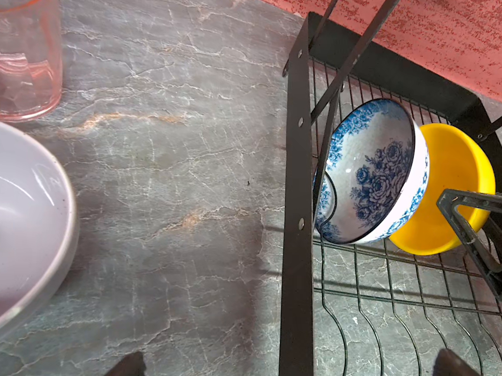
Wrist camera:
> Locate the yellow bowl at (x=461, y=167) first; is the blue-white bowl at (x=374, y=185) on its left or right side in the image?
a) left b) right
a
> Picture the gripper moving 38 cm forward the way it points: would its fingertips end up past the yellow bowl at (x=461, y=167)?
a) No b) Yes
b
